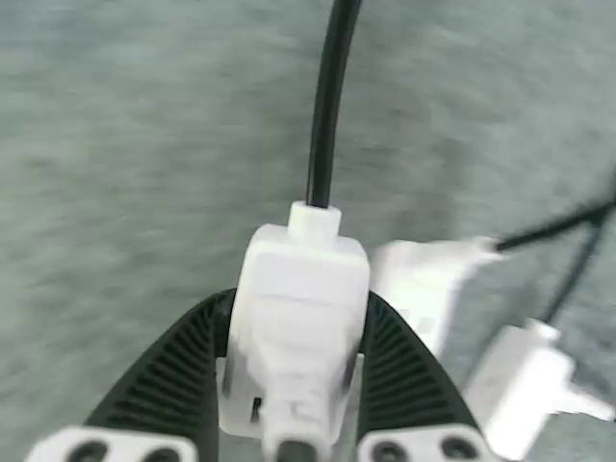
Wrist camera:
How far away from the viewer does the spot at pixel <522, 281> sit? 20.7 cm
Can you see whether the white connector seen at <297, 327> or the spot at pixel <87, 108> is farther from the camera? The spot at pixel <87, 108>
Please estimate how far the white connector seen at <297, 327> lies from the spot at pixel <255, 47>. 13.3 cm
